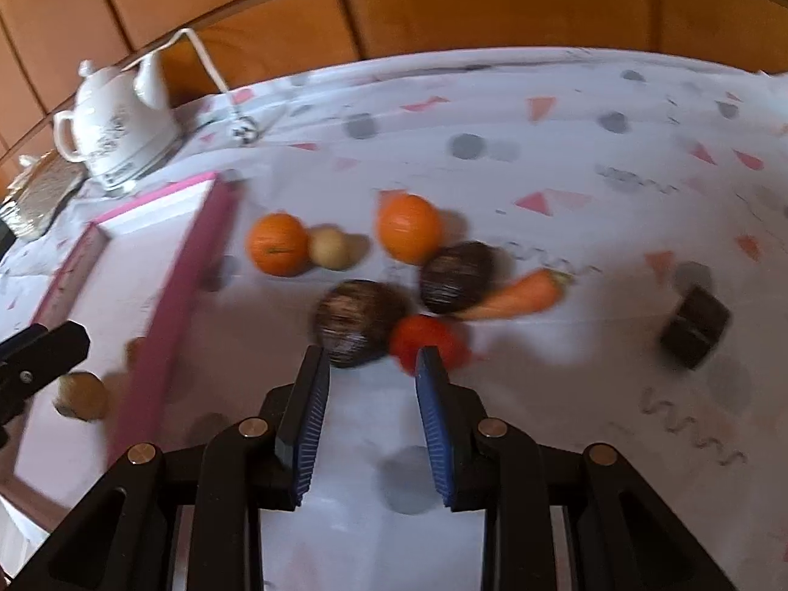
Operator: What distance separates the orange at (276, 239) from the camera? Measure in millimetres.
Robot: 218 millimetres
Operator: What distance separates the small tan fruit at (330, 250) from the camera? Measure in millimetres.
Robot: 222 millimetres
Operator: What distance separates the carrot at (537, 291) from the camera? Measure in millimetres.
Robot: 170 millimetres
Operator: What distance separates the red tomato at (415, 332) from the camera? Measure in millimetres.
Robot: 164 millimetres
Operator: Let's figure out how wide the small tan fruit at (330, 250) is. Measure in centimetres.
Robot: 2.5 centimetres
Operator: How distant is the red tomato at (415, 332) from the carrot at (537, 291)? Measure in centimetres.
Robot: 6.4 centimetres
